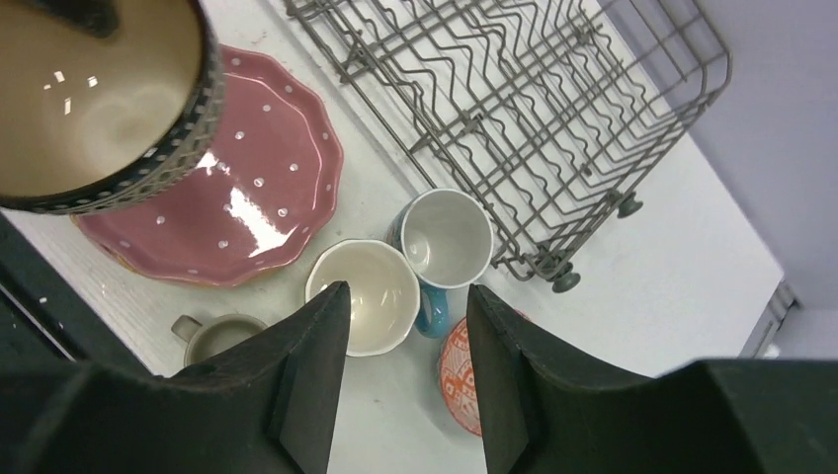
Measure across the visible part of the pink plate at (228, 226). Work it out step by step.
Physical size ≈ 19.1 cm
Edges: (154, 277), (312, 90)
Size in pixels = √((312 − 154)² + (277 − 90)²) = 245 px
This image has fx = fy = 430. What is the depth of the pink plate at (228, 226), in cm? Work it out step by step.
Depth = focal length × physical size ÷ size in pixels = 430 × 19.1 ÷ 245 = 33.5 cm
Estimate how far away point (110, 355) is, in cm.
33.7
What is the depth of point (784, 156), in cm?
56.2
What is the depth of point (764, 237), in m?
0.646
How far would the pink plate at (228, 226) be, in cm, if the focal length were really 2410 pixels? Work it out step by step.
Depth = focal length × physical size ÷ size in pixels = 2410 × 19.1 ÷ 245 = 187.9 cm
